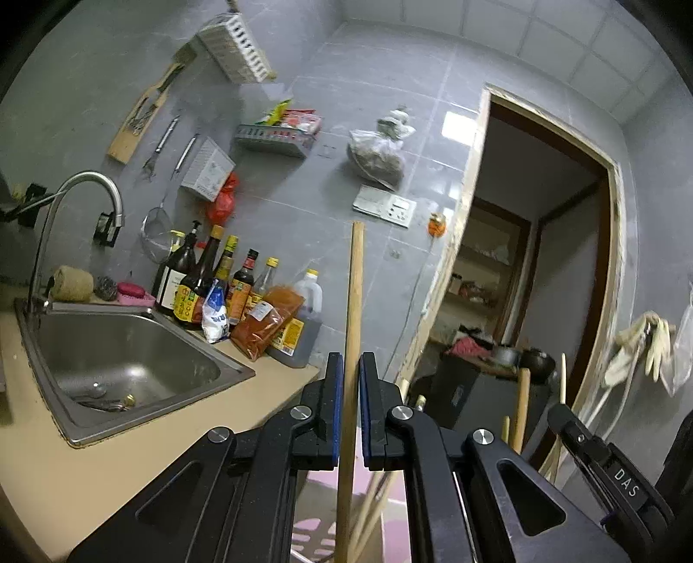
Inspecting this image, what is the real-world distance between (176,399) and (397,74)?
47.27 inches

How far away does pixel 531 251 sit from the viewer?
1734mm

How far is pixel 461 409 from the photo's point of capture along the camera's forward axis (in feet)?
3.293

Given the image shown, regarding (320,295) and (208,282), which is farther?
(320,295)

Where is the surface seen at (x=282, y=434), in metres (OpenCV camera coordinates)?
(-0.020, 0.043, 0.070)

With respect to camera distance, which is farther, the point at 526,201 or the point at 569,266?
the point at 526,201

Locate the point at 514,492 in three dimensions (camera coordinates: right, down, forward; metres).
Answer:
(0.047, 0.056, 0.047)

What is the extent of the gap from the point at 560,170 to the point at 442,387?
168.2 cm

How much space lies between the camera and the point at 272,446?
0.213ft

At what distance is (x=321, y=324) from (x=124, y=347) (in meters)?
0.515

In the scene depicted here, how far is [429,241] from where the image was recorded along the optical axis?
0.723 m

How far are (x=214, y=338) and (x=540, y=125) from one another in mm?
1427

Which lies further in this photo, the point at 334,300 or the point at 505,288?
the point at 505,288

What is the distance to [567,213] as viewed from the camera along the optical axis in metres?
1.281

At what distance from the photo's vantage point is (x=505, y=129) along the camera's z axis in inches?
50.35

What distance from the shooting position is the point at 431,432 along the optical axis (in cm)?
6.9

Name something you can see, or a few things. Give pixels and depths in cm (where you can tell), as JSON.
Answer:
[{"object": "steel sink", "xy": [130, 359], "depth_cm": 46.1}, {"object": "faucet", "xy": [89, 175]}, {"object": "beige counter", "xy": [87, 467]}]

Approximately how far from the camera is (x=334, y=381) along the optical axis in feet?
0.330
